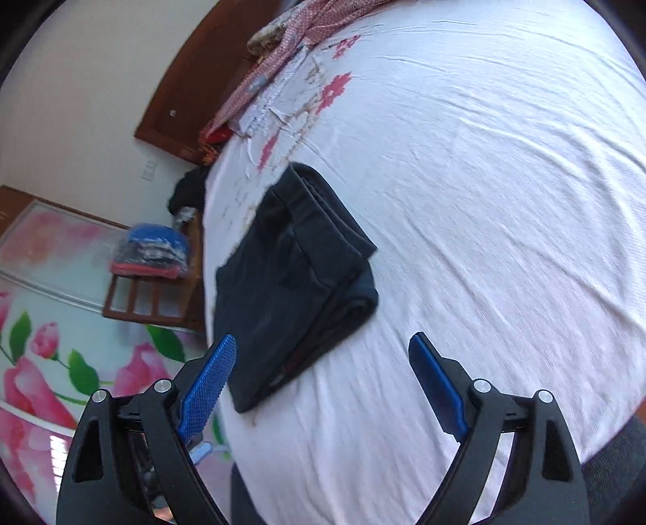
The wooden side table at (161, 290) is at a depth of 46.6 in.
Of the surface at (184, 195) and the pants at (294, 278), the one with the larger depth is the surface at (184, 195).
The surface at (285, 232) lies at roughly 11.4 in from the camera.
